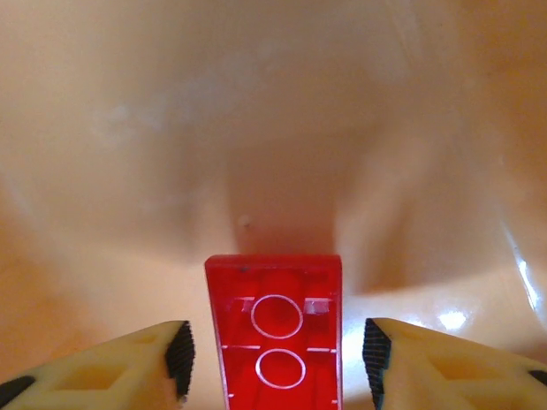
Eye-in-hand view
**what is distance of pixel x=377, y=12 to the camera
[A] 8 centimeters
[B] 17 centimeters**
A

**How far away from the viewer does pixel x=85, y=245 sit?
[A] 11 centimeters
[B] 6 centimeters
[C] 3 centimeters**
A

**How far is pixel x=533, y=140 from where the picture was taken?
[A] 3 centimeters
[B] 4 centimeters
[C] 1 centimeter
[D] 8 centimeters**
D

**Pixel x=7, y=199 is it farther from camera than pixel x=485, y=159?
[A] Yes
[B] No**
A

